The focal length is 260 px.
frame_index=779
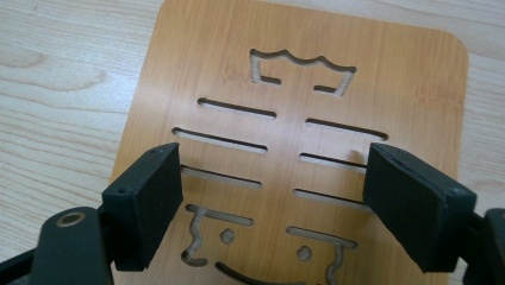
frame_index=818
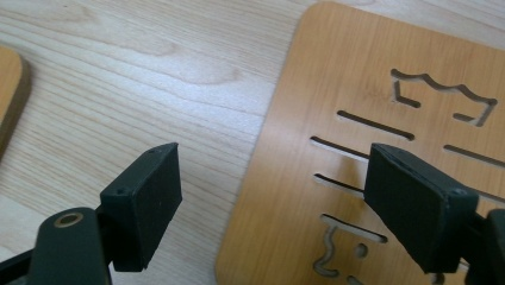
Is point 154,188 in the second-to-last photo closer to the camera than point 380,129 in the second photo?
yes
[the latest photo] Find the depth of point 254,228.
10.8 cm
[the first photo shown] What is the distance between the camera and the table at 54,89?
12.2 cm
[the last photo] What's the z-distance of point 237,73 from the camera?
12.2 cm
